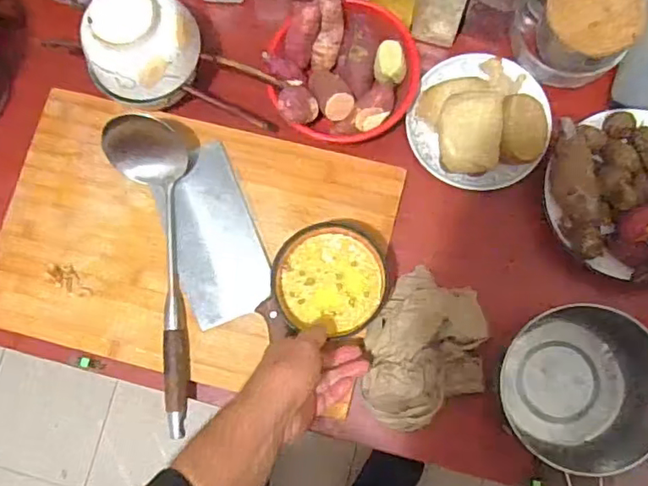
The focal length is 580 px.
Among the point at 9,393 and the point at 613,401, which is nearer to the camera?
the point at 613,401

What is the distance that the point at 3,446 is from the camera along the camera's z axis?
4.739ft

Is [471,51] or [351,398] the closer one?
[351,398]

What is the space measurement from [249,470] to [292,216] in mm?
327

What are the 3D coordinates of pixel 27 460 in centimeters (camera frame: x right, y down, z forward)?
(-73.8, 54.1, 144.8)

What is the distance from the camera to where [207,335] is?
0.672m

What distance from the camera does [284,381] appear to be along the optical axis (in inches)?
19.27

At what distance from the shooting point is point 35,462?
4.745ft

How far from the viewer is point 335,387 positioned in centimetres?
58.2

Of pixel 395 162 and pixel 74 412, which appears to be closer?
pixel 395 162

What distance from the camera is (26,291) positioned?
0.696 meters

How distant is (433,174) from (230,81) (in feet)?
0.990

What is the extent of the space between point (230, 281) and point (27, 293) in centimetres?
24.6

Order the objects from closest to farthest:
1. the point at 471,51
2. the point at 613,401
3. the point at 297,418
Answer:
the point at 297,418
the point at 613,401
the point at 471,51

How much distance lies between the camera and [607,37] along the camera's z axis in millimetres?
629

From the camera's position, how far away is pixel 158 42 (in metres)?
0.618

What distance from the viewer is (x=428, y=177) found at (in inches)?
28.15

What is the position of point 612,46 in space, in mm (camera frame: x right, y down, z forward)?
(312, -213, 624)

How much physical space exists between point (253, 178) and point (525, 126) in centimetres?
31.9

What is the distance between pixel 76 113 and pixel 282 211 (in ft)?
1.003

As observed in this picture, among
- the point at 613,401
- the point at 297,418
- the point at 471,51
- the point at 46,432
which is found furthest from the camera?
the point at 46,432

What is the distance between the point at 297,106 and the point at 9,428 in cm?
126.5

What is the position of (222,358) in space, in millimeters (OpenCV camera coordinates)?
(-117, 133, 667)
